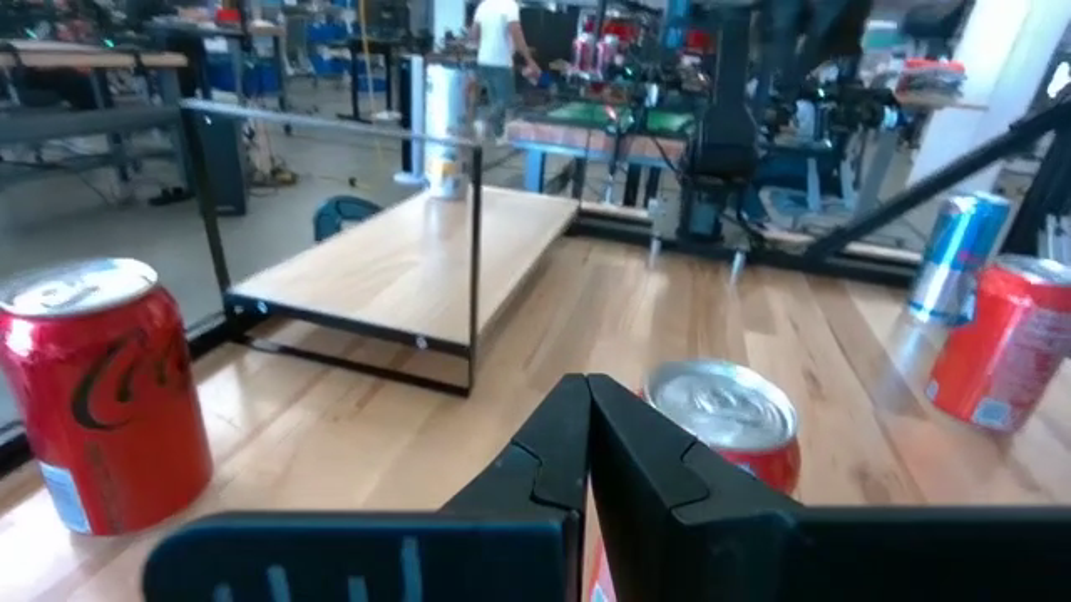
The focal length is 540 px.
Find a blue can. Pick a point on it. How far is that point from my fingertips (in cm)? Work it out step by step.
Where the fingertips would meet: at (589, 400), depth ~ 11.0 cm
Blue can: at (973, 218), depth ~ 51.6 cm
Forward = object depth - fingertip depth = 51.6 - 11.0 = 40.6 cm
Right of the fingertips ~ 40.8 cm
Down from the fingertips ~ -10.4 cm
Distance = sqrt(forward**2 + right**2 + down**2) = sqrt(40.6**2 + 40.8**2 + (-10.4)**2) = 58.5 cm
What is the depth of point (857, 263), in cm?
69.0
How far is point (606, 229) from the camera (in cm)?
74.6
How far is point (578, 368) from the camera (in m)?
0.440
